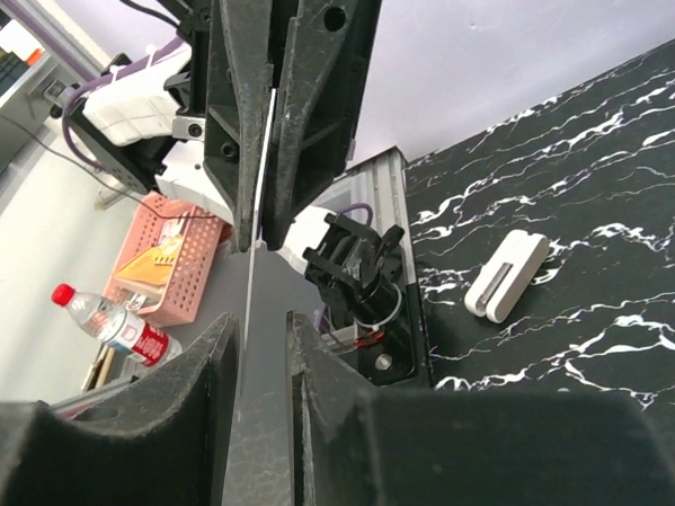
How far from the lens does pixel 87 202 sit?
2.613 meters

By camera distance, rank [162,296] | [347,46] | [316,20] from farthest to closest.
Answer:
[162,296] → [347,46] → [316,20]

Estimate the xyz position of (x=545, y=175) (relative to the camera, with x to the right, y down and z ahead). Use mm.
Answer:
(245, -92, 610)

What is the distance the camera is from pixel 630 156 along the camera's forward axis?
56.3 cm

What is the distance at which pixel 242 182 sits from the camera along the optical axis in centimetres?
14.4

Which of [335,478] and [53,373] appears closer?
[335,478]

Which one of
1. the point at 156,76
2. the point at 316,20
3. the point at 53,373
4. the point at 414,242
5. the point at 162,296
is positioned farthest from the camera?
the point at 53,373

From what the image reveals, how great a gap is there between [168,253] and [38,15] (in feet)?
1.361

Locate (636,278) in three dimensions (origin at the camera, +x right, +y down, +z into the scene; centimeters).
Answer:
(27.2, 2.4, 47.6)

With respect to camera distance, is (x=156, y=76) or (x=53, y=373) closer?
(x=156, y=76)

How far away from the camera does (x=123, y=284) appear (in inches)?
34.79

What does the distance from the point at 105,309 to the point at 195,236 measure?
235 millimetres

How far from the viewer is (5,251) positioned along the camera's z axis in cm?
213.7

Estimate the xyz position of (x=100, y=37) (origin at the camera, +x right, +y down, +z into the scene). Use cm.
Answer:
(-33.5, -30.5, 66.1)

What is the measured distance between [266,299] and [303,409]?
0.691m

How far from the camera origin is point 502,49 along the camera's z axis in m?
0.690

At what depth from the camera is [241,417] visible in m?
0.636

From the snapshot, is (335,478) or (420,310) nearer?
(335,478)

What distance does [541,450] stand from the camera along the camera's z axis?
3.3 cm

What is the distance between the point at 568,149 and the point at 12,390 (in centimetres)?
227.8

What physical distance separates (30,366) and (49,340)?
14.9cm

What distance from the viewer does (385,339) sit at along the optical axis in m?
0.584

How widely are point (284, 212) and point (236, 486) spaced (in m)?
0.527
